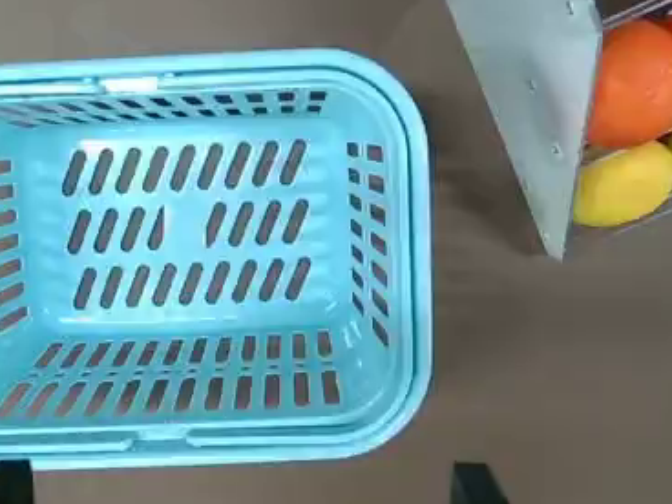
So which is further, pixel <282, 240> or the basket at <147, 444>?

pixel <282, 240>

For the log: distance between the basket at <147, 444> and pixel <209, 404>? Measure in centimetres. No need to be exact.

~6 cm

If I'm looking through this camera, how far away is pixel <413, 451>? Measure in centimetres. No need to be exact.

~61 cm

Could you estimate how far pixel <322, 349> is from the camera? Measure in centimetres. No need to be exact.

~53 cm

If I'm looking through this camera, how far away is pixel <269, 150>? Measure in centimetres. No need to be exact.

~56 cm

